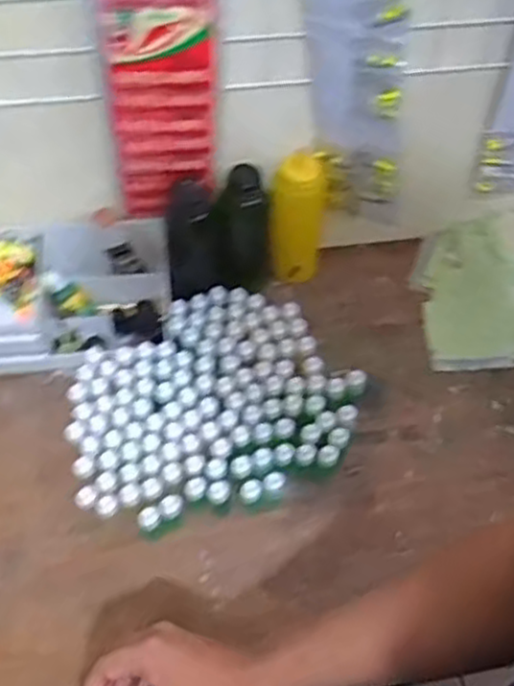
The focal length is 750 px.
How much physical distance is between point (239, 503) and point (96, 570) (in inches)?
6.14

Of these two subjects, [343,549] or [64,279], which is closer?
[343,549]

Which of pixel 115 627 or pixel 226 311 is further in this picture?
pixel 226 311

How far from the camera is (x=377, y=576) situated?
31.33 inches

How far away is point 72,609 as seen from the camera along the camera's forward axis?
765 millimetres

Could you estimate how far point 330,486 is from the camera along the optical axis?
0.836 m

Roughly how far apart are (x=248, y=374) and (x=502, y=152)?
39.3 centimetres

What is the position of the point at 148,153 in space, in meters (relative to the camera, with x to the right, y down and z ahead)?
(-0.115, -0.201, 0.789)

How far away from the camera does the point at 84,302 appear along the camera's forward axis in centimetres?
92.2

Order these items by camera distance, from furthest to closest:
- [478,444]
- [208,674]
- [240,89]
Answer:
1. [478,444]
2. [240,89]
3. [208,674]

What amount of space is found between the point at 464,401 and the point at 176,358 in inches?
13.22

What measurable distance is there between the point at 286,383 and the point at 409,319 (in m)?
0.202

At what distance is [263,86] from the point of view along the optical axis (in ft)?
2.481

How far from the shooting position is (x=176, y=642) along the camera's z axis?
592 mm

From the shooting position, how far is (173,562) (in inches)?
30.79

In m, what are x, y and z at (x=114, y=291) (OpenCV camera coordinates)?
(-0.174, -0.064, 0.927)

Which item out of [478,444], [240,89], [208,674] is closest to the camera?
[208,674]

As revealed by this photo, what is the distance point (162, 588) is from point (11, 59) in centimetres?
53.1

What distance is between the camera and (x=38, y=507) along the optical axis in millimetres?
823

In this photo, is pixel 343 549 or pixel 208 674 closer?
pixel 208 674

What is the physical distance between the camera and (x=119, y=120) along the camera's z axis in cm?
74.5

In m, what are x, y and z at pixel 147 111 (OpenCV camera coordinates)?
(-0.109, -0.229, 0.736)

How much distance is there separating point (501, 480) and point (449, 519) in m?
0.073
